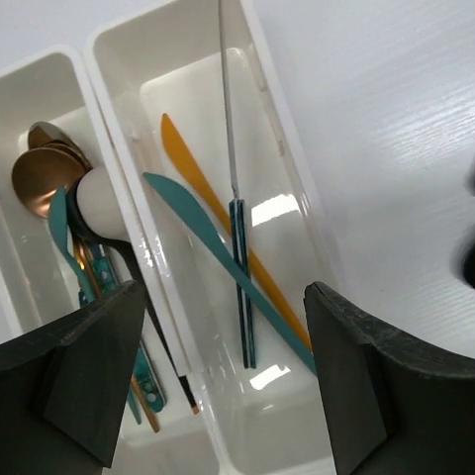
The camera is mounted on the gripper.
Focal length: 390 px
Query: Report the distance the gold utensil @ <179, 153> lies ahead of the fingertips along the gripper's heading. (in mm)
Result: Around 135mm forward.
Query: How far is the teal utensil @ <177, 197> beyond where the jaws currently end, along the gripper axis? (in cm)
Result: Approx. 7.8cm.
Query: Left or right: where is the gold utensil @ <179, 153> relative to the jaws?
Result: Left for the gold utensil @ <179, 153>.
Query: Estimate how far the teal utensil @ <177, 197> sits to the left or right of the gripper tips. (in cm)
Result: 2.9cm to the left, roughly.
